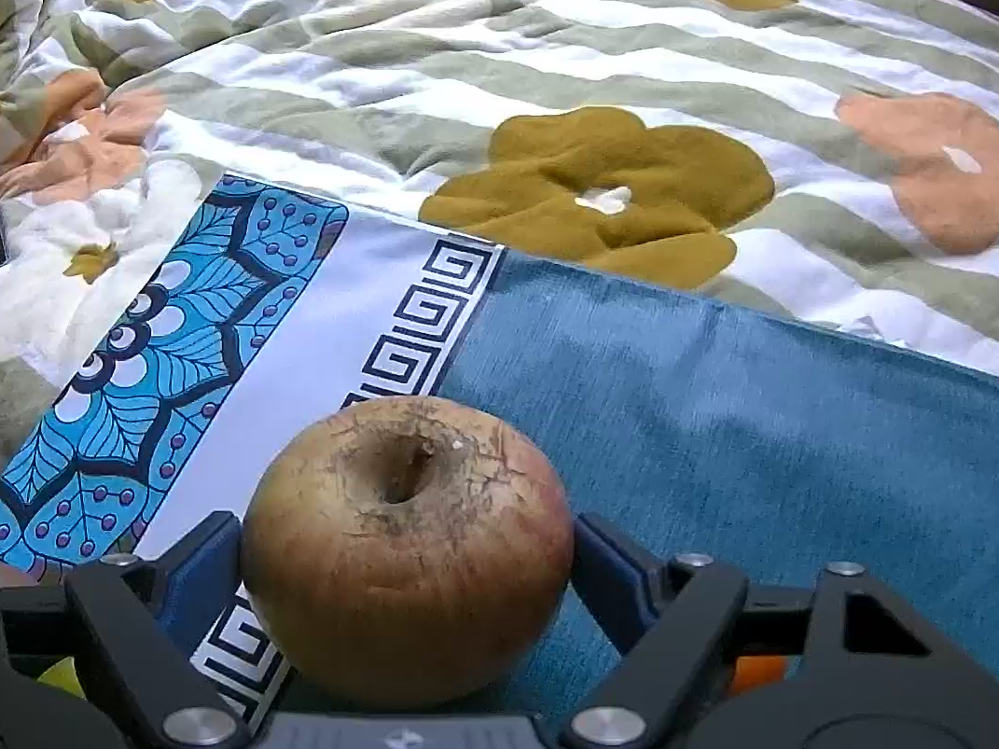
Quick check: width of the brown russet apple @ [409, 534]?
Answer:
Close to 6.1 centimetres.
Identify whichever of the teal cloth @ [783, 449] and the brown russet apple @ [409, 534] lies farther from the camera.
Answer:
I'd go with the teal cloth.
